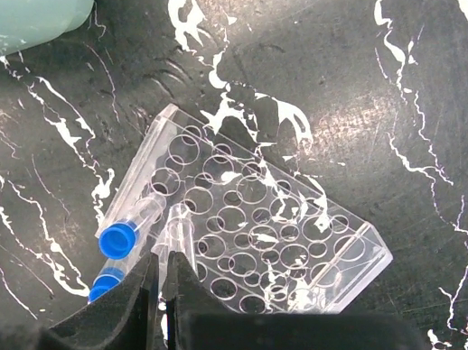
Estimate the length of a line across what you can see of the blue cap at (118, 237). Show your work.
True size ≈ 1.7 cm
Opposite edges: (106, 256), (130, 221)
Size in pixels = √((130 - 106)² + (256 - 221)²) = 42 px
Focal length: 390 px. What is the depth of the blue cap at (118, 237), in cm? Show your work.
Distance = focal length · true size / size in pixels = 390 · 1.7 / 42 = 15.8 cm
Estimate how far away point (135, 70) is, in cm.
20.6
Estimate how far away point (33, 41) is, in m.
0.163
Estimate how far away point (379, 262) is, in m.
0.227
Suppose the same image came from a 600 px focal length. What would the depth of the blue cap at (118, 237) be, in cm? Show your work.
Distance = focal length · true size / size in pixels = 600 · 1.7 / 42 = 24.3 cm
